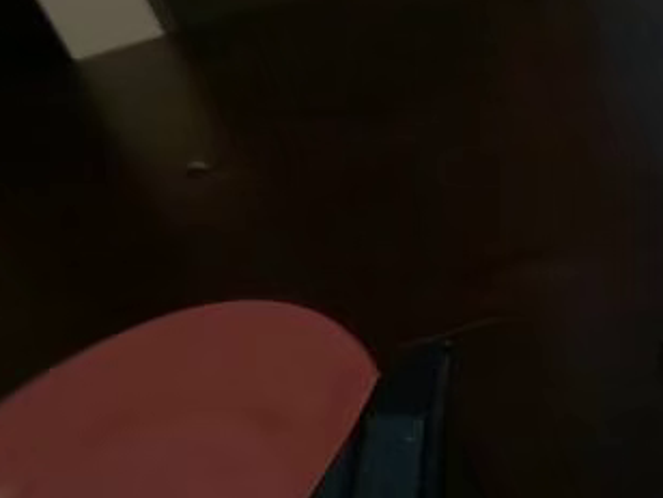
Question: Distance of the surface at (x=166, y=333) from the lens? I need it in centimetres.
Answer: About 32 centimetres.

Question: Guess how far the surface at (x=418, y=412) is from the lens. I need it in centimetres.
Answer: Looks like 8 centimetres.

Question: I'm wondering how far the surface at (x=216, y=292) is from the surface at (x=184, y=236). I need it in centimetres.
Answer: Best guess: 7 centimetres.

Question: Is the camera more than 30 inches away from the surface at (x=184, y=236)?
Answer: nope

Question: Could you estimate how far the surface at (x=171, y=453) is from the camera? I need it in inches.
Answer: That's 11 inches.

